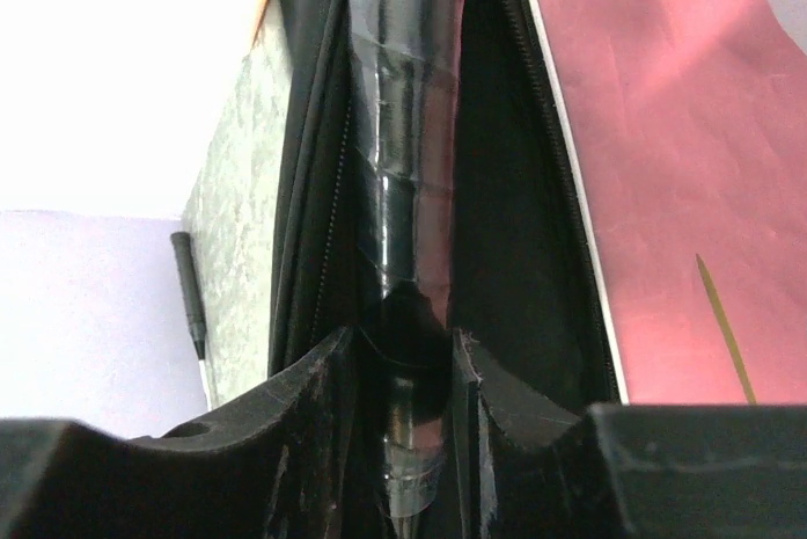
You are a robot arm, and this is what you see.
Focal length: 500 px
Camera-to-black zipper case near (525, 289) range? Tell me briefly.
18.0 cm from the camera.
